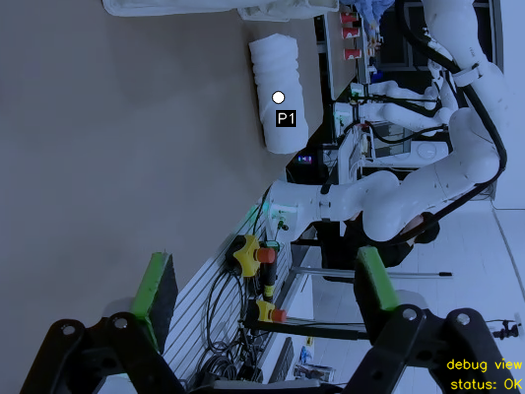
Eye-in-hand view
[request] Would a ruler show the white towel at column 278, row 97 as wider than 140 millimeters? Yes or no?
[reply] No
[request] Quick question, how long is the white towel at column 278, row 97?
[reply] Around 208 millimeters
